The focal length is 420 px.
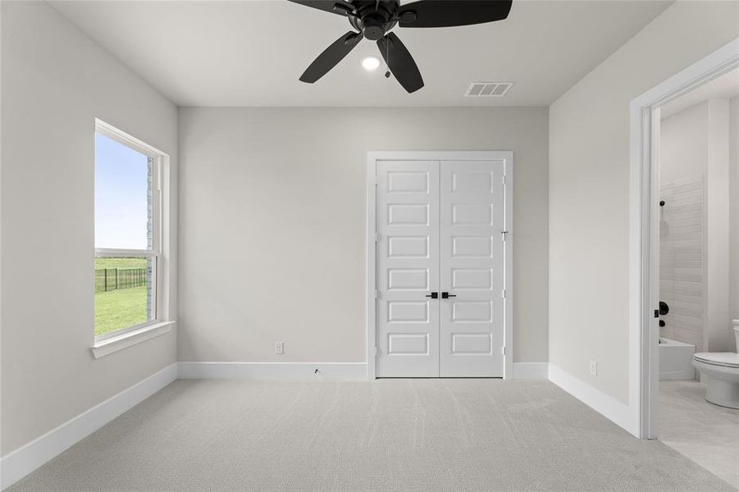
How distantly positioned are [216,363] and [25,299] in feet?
6.90

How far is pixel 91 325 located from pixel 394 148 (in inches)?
119

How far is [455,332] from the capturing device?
4.26 m

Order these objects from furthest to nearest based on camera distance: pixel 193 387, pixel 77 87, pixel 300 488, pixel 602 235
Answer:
pixel 193 387, pixel 602 235, pixel 77 87, pixel 300 488

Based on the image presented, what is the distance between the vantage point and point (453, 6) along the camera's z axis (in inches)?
69.7

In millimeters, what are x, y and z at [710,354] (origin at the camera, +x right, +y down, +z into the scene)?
(2908, 926, 3574)

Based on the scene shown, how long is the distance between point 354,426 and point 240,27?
9.43 ft

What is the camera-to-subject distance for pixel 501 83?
3680mm

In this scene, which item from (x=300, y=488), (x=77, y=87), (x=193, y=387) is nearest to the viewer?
(x=300, y=488)

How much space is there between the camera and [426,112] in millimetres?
4281

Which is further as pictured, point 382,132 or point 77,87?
point 382,132

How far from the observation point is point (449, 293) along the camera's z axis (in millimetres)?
4258

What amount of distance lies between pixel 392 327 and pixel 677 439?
238 cm

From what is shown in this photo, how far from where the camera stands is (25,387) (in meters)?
2.36

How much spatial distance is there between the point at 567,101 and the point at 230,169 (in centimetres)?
333

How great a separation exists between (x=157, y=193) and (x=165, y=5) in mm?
1961

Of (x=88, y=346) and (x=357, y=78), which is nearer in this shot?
(x=88, y=346)

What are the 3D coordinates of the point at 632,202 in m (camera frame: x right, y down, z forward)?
(1.83, -0.30, 2.91)

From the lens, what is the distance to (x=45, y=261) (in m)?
2.52

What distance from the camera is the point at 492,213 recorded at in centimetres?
428

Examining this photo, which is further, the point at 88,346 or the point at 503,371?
the point at 503,371

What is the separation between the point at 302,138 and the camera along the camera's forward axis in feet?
14.0

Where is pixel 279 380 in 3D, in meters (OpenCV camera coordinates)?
(-0.90, 1.35, 4.18)
